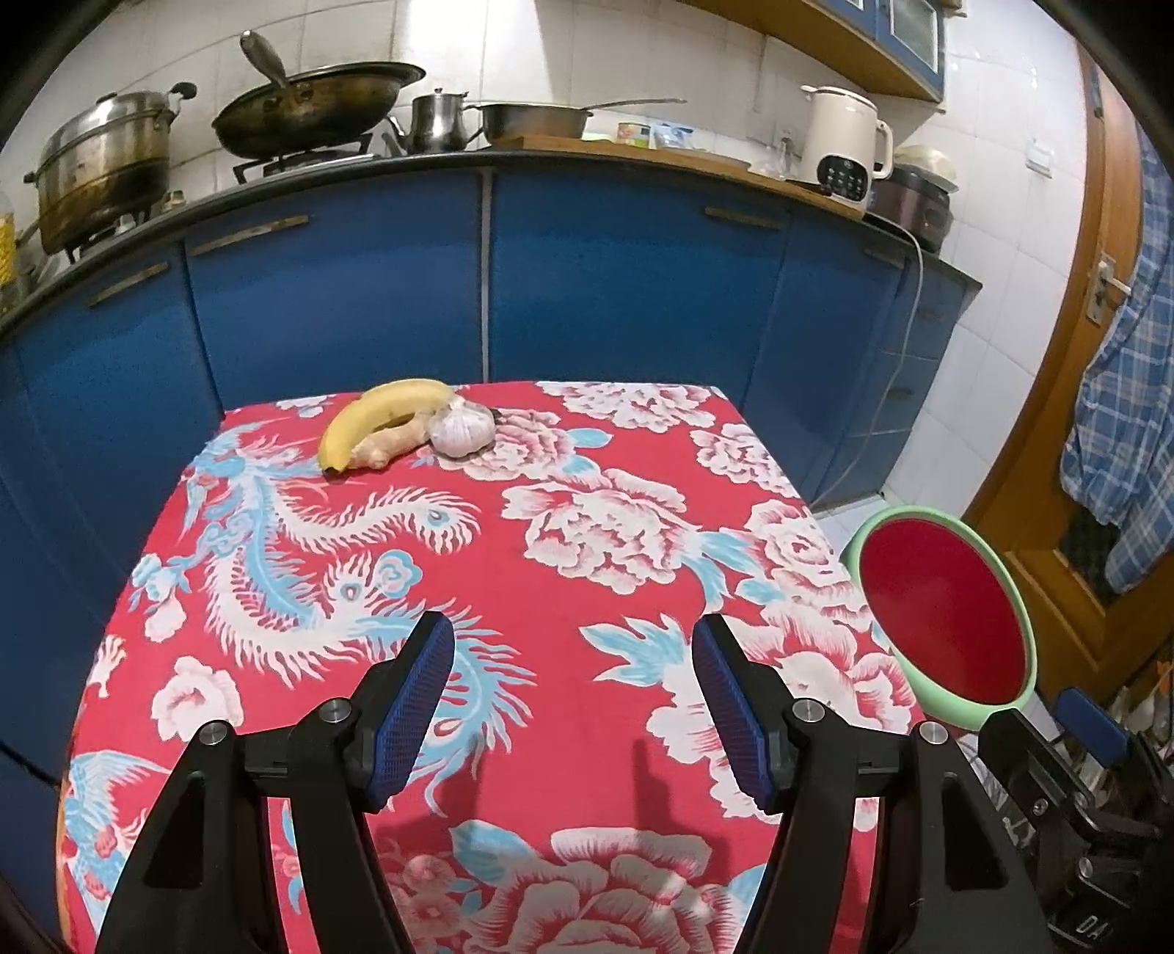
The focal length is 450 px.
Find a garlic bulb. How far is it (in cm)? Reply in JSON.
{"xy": [459, 434], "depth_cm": 34.1}
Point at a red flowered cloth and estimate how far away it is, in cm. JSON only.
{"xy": [588, 514], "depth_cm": 32.1}
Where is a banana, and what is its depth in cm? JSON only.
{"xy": [375, 415], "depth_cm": 36.0}
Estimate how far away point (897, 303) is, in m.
0.74
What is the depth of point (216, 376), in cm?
43.6
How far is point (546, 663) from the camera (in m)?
0.23
